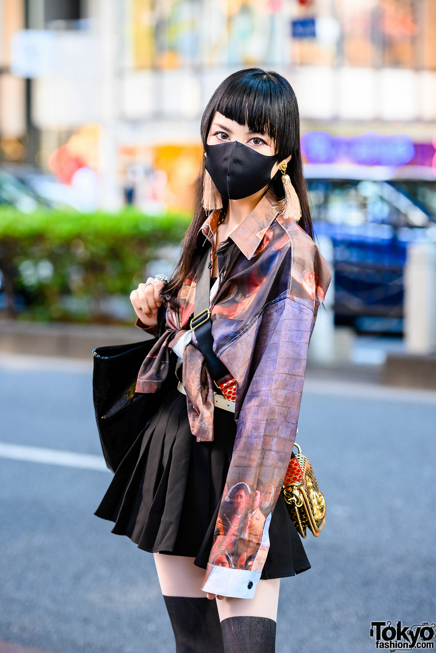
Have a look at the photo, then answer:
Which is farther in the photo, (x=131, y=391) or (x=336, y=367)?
(x=336, y=367)

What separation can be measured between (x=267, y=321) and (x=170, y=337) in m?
0.35

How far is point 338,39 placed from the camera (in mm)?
24109

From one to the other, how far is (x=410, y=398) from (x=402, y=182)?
497 centimetres

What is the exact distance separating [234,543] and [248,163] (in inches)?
35.4

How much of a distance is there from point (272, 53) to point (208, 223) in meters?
24.1

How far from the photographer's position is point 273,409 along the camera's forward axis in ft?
5.56

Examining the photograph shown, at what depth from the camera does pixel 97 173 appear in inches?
1079

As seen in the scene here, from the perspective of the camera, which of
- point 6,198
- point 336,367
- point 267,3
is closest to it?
point 336,367

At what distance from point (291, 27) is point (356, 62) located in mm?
14725

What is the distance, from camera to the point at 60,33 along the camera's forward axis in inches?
1117

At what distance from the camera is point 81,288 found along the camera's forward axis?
9.21 m

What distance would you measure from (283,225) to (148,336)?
250 inches

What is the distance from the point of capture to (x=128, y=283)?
8898 mm

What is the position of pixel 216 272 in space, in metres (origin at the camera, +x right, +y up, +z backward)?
(0.00, 0.14, -1.98)

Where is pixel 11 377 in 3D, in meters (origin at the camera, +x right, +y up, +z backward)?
(-2.06, -0.51, -7.58)

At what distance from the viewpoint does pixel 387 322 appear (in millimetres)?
10352

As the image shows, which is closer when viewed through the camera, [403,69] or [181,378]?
[181,378]

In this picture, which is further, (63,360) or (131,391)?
(63,360)

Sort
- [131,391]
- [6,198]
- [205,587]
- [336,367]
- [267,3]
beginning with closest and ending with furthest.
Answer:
1. [205,587]
2. [131,391]
3. [336,367]
4. [6,198]
5. [267,3]

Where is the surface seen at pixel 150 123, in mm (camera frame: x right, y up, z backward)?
(-2277, 6815, -25516)

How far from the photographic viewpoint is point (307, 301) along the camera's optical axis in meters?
1.75

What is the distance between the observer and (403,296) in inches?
395
